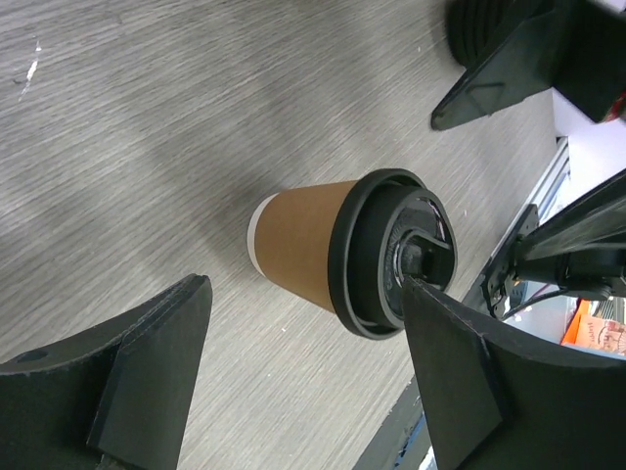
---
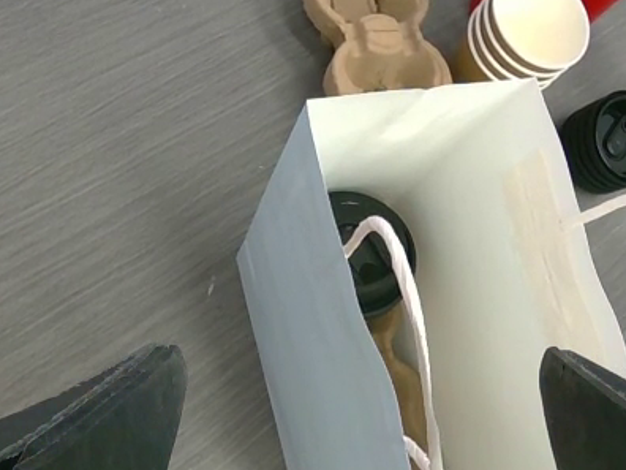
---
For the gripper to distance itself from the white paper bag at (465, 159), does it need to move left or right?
left
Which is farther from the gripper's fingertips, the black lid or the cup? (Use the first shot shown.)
the black lid
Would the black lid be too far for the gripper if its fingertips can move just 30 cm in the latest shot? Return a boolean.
false
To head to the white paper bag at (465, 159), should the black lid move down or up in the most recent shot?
up
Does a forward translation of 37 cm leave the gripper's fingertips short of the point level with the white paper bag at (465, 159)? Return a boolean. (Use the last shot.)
false
